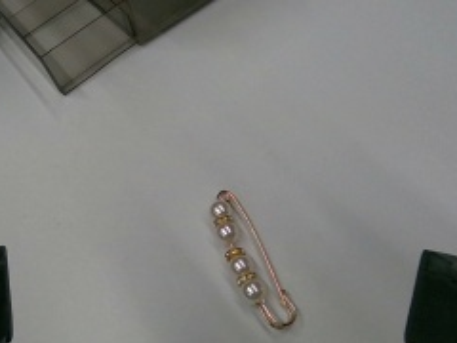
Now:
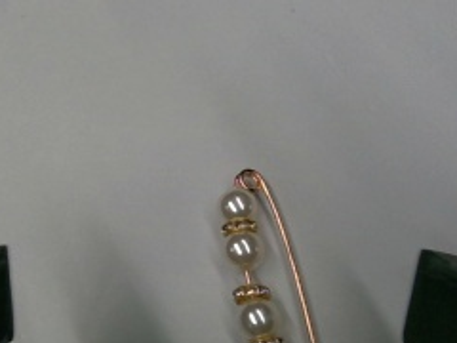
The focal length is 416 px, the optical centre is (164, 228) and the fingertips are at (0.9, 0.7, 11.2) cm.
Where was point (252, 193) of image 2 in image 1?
[227, 202]
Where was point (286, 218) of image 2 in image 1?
[249, 213]
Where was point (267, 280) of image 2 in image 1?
[242, 247]
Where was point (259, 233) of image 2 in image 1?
[235, 223]
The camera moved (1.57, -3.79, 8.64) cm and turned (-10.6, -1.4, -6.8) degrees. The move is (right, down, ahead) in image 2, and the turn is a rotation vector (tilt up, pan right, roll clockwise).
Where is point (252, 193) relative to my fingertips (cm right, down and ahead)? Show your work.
Same point in image 1: (227, 202)
Lens distortion: small
Without the rotation = (227, 202) rotated by (10.6, 1.4, 6.8) degrees = (247, 131)
Shift in y = 131 - 193 = -62 px
Pixels from centre = 131 - 228 = -97 px
Depth = (focal length · move down - pixels from centre · move ahead) / shift = (416 · (-3.79) - (-97) · 8.64) / (-62) = (-1576.64 - (-838.08)) / (-62) = -738.56 / (-62) = 11.9 cm
Right of the camera = (x - centre x) · depth / focal length = (252 - 164) · 11.9 / 416 = 2.5 cm
Down from the camera = (y - centre y) · depth / focal length = (193 - 228) · 11.9 / 416 = -1.0 cm
Offset = (right, down, depth) - fingertips = (2.5, -1.0, 11.9) - (0.9, 0.7, 11.2) = (1.6, -1.7, 0.7) cm
Between the fingers? maybe
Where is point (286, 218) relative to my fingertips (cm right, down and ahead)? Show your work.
Same point in image 1: (249, 213)
Lens distortion: small
Without the rotation = (249, 213) rotated by (10.6, 1.4, 6.8) degrees = (268, 146)
Shift in y = 146 - 218 = -72 px
Pixels from centre = 146 - 228 = -82 px
Depth = (focal length · move down - pixels from centre · move ahead) / shift = (416 · (-3.79) - (-82) · 8.64) / (-72) = (-1576.64 - (-708.48)) / (-72) = -868.16 / (-72) = 12.1 cm
Right of the camera = (x - centre x) · depth / focal length = (286 - 164) · 12.1 / 416 = 3.5 cm
Down from the camera = (y - centre y) · depth / focal length = (218 - 228) · 12.1 / 416 = -0.3 cm
Offset = (right, down, depth) - fingertips = (3.5, -0.3, 12.1) - (0.9, 0.7, 11.2) = (2.6, -1.0, 0.9) cm
Between the fingers? maybe
